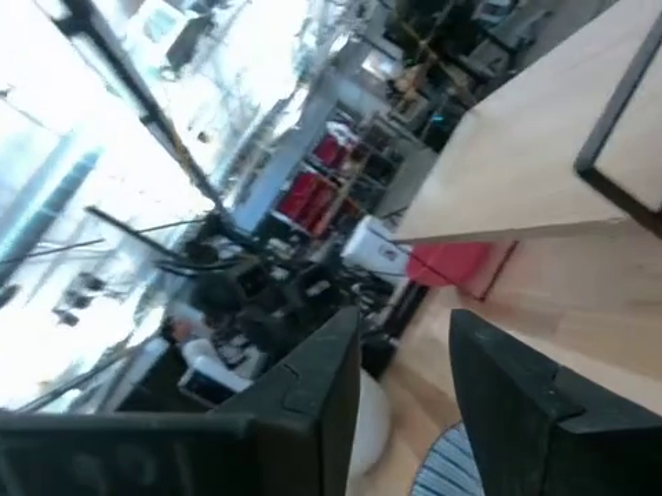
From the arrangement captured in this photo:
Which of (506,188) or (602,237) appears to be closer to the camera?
(506,188)

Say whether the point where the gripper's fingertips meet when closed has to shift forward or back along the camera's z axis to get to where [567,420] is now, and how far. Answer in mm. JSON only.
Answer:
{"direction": "back", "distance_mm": 53}

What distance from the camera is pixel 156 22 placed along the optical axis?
367.6 cm

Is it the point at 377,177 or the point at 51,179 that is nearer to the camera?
the point at 51,179

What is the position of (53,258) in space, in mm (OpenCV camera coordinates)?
(-2377, 90, 4017)

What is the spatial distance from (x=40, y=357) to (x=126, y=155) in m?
1.934

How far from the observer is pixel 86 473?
3.7 centimetres

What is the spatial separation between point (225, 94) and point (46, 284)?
2.357 metres

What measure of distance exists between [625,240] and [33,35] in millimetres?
3766

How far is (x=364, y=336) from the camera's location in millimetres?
784

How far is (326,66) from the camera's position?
15.156 feet

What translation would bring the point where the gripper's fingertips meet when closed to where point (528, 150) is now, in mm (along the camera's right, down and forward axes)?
(121, -88, 199)

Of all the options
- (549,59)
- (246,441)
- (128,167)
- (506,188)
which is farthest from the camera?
(128,167)

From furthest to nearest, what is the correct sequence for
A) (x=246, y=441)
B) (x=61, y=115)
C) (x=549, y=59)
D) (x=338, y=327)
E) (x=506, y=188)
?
(x=61, y=115)
(x=549, y=59)
(x=506, y=188)
(x=338, y=327)
(x=246, y=441)

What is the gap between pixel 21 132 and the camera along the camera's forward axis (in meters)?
3.469

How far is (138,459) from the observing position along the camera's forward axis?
3.6 cm

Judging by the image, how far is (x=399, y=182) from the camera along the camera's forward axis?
4765 mm

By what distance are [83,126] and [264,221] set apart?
1.738 meters

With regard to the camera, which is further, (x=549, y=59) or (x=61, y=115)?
(x=61, y=115)

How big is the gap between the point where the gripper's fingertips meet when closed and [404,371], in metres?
0.587

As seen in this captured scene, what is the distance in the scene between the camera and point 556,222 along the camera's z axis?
0.701 ft

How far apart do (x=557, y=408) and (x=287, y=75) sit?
485.9 centimetres

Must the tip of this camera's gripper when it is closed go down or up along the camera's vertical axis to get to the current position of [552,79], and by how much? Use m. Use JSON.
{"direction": "up", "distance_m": 0.157}

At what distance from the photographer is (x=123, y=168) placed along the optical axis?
4.189 meters

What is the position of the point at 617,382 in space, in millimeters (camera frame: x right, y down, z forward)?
(209, 98, 309)

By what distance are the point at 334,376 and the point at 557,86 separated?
34.2 cm

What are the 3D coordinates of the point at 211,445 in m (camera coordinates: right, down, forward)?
(-0.009, 0.015, 0.036)
